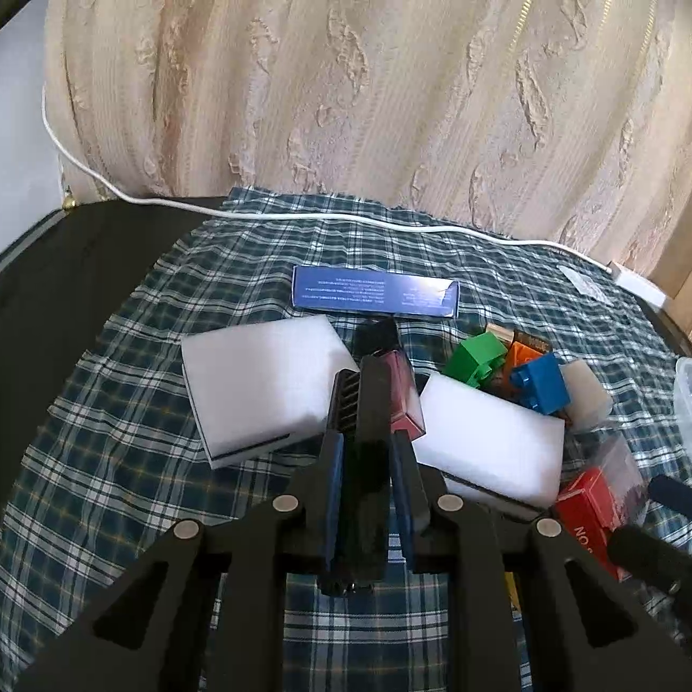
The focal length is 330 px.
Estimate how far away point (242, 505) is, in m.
0.13
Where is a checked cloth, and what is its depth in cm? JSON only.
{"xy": [115, 464], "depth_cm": 12.3}
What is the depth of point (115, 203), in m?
0.35
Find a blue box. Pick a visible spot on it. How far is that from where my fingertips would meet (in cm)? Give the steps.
Where the fingertips would meet: pixel (362, 441), depth ≈ 13.1 cm
Blue box: pixel (337, 289), depth ≈ 18.6 cm
Ahead = object depth - fingertip depth = 18.6 - 13.1 = 5.5 cm
Right of the fingertips ≈ -1.4 cm
Down from the fingertips ≈ -7.3 cm
Distance = sqrt(ahead^2 + right^2 + down^2) = sqrt(5.5^2 + (-1.4)^2 + (-7.3)^2) = 9.2 cm
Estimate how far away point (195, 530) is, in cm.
6.3
